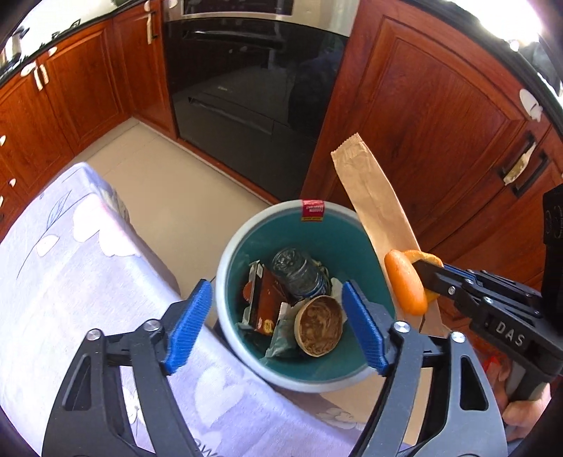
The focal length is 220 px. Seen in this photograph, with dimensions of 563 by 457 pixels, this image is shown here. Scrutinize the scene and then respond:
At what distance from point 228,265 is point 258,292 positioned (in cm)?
8.8

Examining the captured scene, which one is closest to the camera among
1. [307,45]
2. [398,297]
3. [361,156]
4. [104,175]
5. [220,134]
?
[398,297]

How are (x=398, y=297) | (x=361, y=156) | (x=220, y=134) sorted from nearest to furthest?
(x=398, y=297)
(x=361, y=156)
(x=220, y=134)

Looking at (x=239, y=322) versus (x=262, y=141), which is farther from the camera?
(x=262, y=141)

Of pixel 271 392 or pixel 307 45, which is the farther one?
pixel 307 45

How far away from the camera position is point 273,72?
375mm

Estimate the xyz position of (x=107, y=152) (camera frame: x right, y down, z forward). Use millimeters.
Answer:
(-924, -415, 872)

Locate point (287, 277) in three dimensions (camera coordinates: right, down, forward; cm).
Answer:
(2.0, 7.7, 33.1)

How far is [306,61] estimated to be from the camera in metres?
0.32

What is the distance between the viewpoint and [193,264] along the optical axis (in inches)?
25.96

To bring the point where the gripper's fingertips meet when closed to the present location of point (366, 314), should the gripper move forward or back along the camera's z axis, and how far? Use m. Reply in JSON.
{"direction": "back", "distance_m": 0.050}

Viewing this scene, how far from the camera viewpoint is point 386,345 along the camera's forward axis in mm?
63

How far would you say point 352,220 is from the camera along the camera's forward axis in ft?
0.94

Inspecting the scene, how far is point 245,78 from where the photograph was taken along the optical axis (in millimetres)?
423

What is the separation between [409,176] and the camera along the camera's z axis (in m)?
0.36

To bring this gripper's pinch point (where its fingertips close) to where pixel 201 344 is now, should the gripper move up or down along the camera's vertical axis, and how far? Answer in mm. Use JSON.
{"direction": "down", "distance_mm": 51}

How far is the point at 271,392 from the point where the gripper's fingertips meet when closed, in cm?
9.0

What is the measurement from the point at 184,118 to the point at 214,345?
2.664ft

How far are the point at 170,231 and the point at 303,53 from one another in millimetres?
677

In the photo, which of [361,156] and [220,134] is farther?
[220,134]

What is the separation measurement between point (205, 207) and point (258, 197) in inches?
7.98

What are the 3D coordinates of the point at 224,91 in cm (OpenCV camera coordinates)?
(-13.7, -37.2, 49.2)

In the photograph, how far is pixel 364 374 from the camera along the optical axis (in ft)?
0.57

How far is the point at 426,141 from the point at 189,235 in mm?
724

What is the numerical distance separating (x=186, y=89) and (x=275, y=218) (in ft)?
2.00

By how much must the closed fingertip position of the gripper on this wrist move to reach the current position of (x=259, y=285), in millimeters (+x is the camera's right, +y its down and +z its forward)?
(-22, 46, 165)

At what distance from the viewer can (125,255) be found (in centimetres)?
16.2
